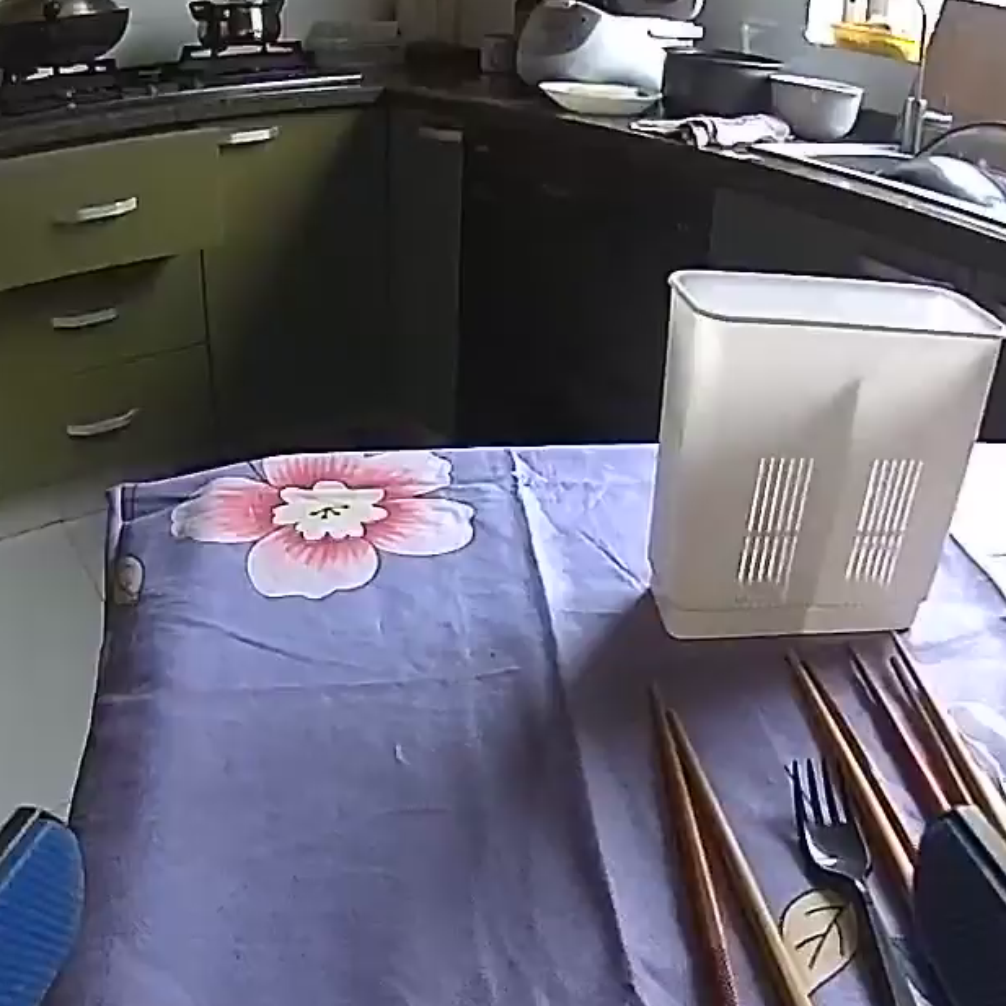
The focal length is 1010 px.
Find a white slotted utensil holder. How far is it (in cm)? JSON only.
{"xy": [824, 454], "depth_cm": 40.7}
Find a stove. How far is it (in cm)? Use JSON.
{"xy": [147, 87], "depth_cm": 171.7}
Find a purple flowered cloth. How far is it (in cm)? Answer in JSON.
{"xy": [343, 780], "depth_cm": 37.5}
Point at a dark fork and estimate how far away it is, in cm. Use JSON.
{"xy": [864, 910], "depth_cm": 32.2}
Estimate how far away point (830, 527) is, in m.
0.428
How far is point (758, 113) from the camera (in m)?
1.450
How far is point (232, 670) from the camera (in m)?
0.429
